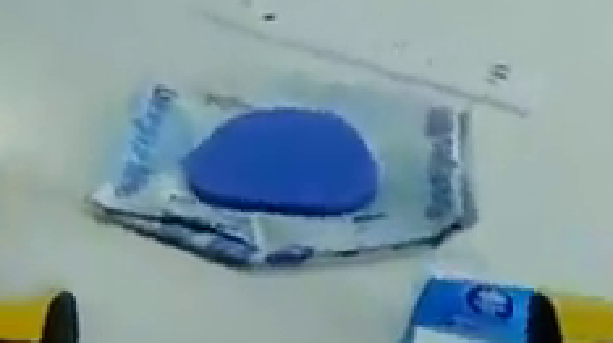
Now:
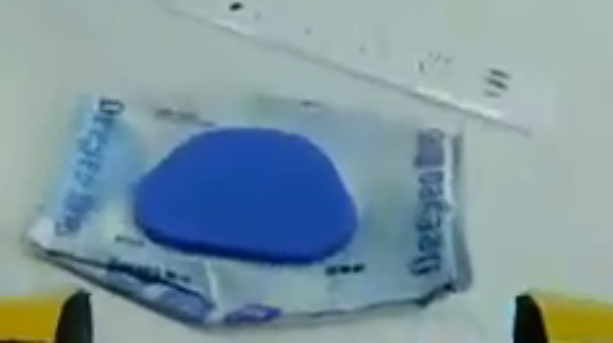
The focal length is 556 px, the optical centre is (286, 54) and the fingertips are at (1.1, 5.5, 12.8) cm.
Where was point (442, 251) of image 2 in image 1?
[451, 197]
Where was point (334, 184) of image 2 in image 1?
[360, 151]
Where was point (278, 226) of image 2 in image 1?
[311, 185]
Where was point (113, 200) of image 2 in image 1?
[168, 168]
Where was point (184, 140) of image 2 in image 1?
[229, 119]
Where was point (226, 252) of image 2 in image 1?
[267, 207]
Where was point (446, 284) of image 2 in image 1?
[454, 223]
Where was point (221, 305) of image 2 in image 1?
[263, 247]
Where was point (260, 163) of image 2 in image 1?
[296, 135]
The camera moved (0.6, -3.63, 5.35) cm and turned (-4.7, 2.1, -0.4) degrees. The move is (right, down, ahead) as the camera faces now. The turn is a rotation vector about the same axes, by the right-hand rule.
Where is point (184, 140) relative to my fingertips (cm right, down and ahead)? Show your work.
Same point in image 1: (229, 119)
Lens distortion: small
Corrected for the turn = (229, 119) rotated by (4.7, -2.1, 0.4) degrees = (208, 73)
Parallax in y = 73 - 140 = -67 px
Pixels from centre = 73 - 54 = 19 px
Depth = (focal length * move down - pixels from centre * move ahead) / parallax = (556 * (-3.63) - 19 * 5.35) / (-67) = (-2018.28 - 101.65) / (-67) = -2119.93 / (-67) = 31.6 cm
Right of the camera: about -5.9 cm
Down from the camera: about 5.0 cm
Offset = (right, down, depth) - fingertips = (-5.9, 5.0, 31.6) - (1.1, 5.5, 12.8) = (-7.0, -0.5, 18.8) cm
Between the fingers? no
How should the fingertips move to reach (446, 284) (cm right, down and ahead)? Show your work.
Same point in image 1: (454, 223)
Lens distortion: too large to triangulate
Estimated depth: about 22.0 cm
Right of the camera: about 7.0 cm
Down from the camera: about 10.0 cm
Offset = (right, down, depth) - fingertips = (7.0, 10.0, 22.0) - (1.1, 5.5, 12.8) = (5.9, 4.5, 9.2) cm
Between the fingers? no
